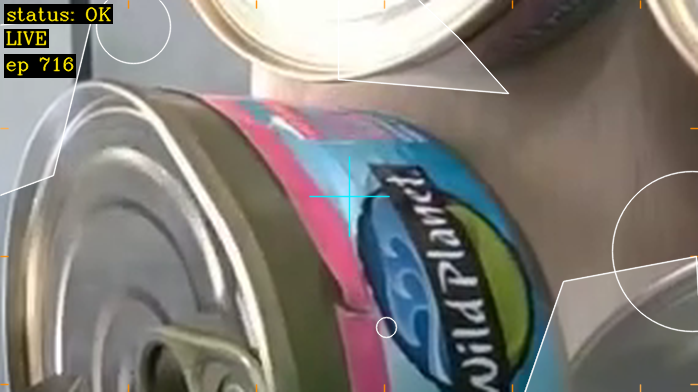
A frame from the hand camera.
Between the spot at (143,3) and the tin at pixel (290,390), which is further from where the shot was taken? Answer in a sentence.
When the tin at pixel (290,390) and the spot at (143,3) are compared by camera distance, the farther is the spot at (143,3).

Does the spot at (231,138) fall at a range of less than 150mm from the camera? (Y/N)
Y.

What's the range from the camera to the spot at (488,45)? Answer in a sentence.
In this image, the depth of the spot at (488,45) is roughly 147mm.

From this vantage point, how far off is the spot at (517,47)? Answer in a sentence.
The camera is separated from the spot at (517,47) by 158mm.

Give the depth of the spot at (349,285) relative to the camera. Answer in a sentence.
The spot at (349,285) is at a depth of 92mm.

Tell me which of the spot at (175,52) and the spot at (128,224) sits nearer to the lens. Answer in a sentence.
When the spot at (175,52) and the spot at (128,224) are compared by distance to the camera, the closer is the spot at (128,224).

